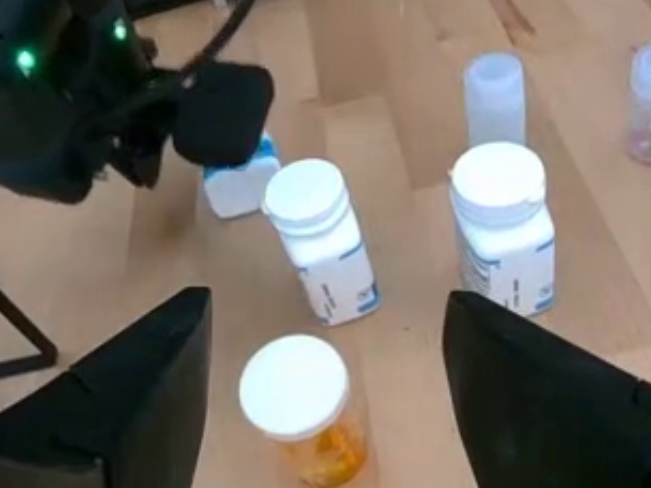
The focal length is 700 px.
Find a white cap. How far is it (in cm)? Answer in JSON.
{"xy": [294, 382], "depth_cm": 28.7}
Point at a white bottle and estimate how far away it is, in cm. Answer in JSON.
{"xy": [504, 221], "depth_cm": 30.2}
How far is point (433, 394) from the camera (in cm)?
33.5
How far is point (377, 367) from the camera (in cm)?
35.4
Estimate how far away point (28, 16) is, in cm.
25.6
